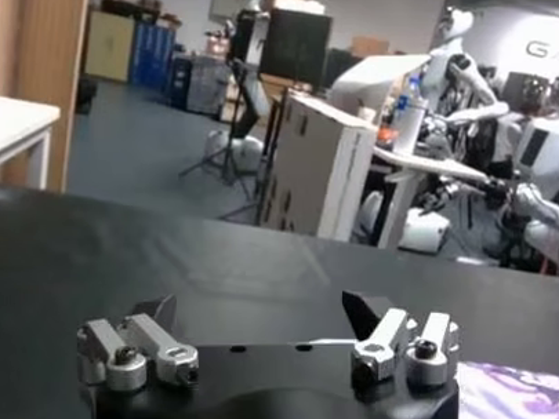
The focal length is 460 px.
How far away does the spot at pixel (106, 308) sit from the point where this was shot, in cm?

Approx. 38.8 cm.

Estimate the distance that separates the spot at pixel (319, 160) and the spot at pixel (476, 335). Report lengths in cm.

Approx. 102.1 cm.

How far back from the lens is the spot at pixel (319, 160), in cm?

Approx. 148.2 cm.

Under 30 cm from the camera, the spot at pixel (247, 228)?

No.

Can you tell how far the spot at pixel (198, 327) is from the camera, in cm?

Approx. 39.6 cm.

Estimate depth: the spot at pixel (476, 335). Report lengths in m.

Approx. 0.509 m.

